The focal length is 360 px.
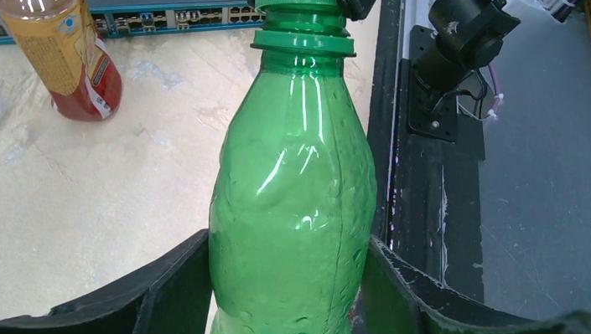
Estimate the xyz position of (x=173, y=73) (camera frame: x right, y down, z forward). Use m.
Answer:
(-0.147, -0.112, 0.442)

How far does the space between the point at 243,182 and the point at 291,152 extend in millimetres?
17

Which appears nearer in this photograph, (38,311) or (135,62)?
(38,311)

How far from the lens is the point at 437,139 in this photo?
47.0 centimetres

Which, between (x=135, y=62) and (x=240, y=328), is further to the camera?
(x=135, y=62)

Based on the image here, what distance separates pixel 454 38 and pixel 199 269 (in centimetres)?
39.2

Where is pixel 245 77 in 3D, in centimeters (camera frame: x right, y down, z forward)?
(-6.3, -11.2, 46.1)

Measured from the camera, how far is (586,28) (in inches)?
26.06

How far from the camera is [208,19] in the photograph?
46.7cm

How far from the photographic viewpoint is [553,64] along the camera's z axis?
593 mm

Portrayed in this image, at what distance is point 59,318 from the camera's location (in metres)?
0.064

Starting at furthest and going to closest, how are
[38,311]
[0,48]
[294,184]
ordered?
[0,48] → [38,311] → [294,184]

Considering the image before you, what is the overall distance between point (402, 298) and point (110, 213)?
0.340 metres

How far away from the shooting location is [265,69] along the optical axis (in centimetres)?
11.1

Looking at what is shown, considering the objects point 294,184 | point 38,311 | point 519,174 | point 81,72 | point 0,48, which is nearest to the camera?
point 294,184

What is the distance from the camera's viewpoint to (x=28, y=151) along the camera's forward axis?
0.365 meters

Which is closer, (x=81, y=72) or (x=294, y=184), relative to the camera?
(x=294, y=184)

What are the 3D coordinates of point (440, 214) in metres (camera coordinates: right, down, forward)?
(0.172, 0.057, 0.421)

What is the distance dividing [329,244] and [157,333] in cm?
5.2

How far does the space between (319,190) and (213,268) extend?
0.158 feet

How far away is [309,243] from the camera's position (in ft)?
0.350

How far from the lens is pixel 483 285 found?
1.275 feet

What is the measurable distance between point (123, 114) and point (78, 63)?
0.087 metres
